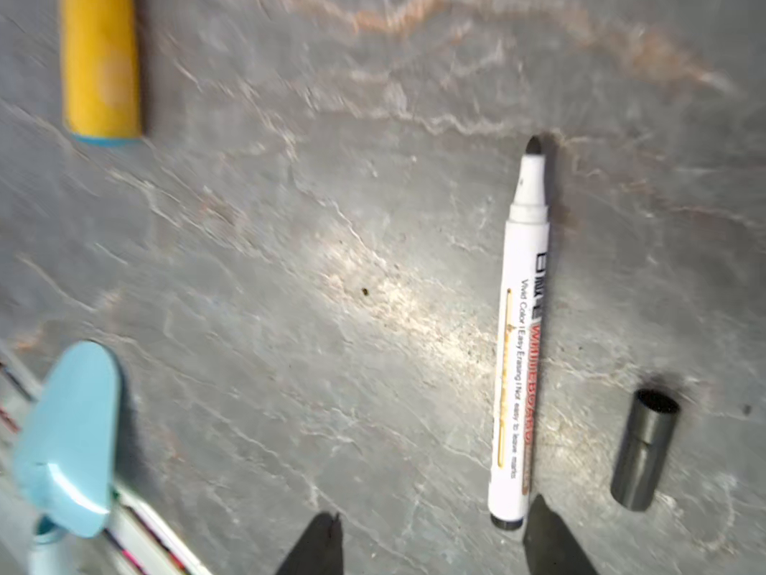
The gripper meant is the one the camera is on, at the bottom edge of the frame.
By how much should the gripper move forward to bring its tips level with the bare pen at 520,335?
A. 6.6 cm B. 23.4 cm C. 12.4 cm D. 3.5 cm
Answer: A
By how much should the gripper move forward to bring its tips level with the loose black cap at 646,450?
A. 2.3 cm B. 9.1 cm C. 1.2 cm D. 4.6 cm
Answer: D
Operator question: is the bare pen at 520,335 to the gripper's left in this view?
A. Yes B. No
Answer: B
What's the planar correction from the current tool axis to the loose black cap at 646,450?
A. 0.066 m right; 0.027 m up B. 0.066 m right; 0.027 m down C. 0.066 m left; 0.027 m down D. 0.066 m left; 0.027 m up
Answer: B
